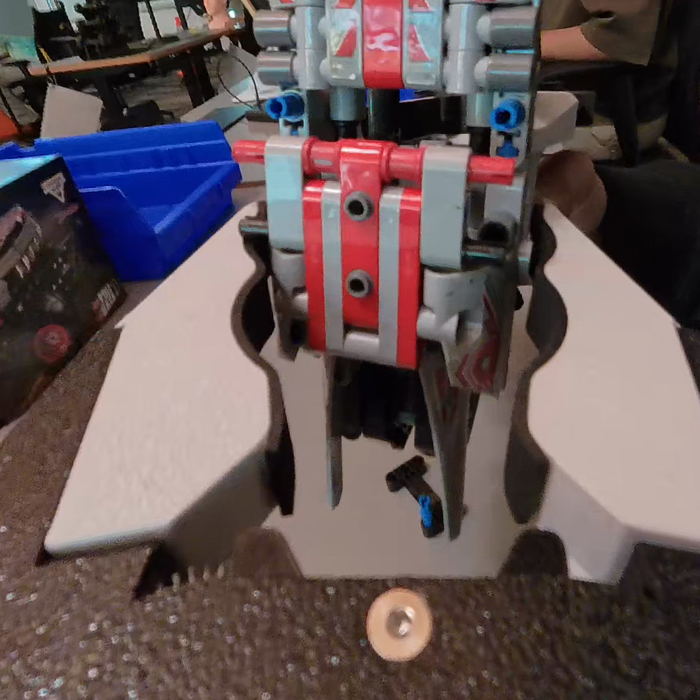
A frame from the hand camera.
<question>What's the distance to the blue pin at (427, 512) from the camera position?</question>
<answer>0.263 m</answer>
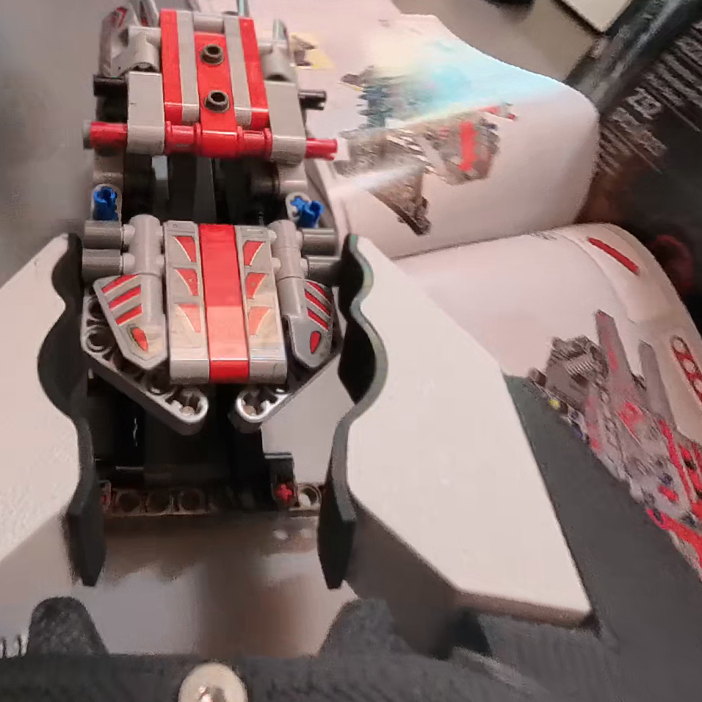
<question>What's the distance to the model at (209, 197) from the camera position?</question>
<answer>0.147 m</answer>
